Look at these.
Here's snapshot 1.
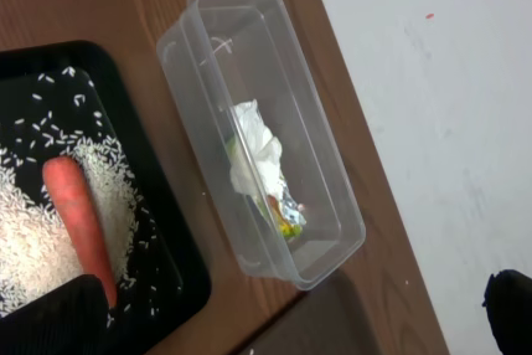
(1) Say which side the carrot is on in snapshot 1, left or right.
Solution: left
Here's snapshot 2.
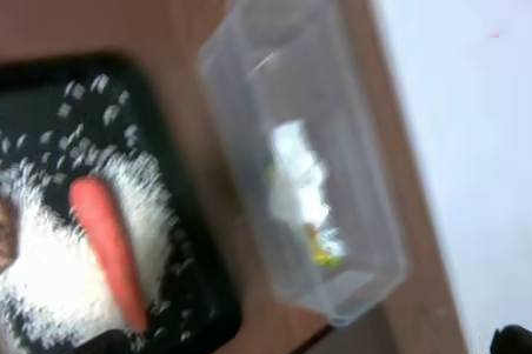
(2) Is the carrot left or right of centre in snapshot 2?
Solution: left
